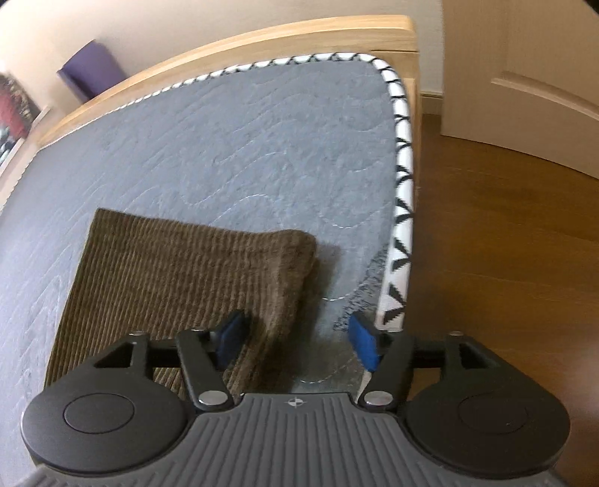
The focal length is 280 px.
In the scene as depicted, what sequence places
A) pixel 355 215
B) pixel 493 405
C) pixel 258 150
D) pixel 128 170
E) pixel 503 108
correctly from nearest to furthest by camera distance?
pixel 493 405, pixel 355 215, pixel 258 150, pixel 128 170, pixel 503 108

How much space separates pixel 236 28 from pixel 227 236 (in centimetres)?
72.6

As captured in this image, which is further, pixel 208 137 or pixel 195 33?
pixel 195 33

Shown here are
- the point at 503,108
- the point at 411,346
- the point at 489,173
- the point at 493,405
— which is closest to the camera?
the point at 493,405

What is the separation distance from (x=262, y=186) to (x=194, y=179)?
0.08 metres

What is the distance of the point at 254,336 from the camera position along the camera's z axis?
146mm

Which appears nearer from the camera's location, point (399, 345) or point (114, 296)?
point (399, 345)

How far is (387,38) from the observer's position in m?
0.25

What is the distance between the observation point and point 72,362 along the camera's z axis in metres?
0.17

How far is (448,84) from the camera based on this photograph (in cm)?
52.4

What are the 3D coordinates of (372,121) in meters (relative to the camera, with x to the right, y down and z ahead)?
(0.065, -0.116, 0.222)

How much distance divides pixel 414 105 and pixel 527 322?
524 mm

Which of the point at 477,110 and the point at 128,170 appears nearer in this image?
the point at 128,170

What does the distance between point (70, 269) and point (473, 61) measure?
863 mm

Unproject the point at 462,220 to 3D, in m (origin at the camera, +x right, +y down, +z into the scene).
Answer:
(0.397, -0.079, 0.589)

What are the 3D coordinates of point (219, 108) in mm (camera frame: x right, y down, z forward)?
(-99, -181, 307)

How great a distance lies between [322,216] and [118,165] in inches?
13.10

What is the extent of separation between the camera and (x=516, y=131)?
1.788 feet

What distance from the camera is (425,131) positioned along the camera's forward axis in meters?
0.73

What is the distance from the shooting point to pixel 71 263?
0.884 feet

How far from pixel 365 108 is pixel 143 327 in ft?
0.86

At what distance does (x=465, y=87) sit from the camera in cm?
51.2

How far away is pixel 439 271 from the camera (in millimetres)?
550
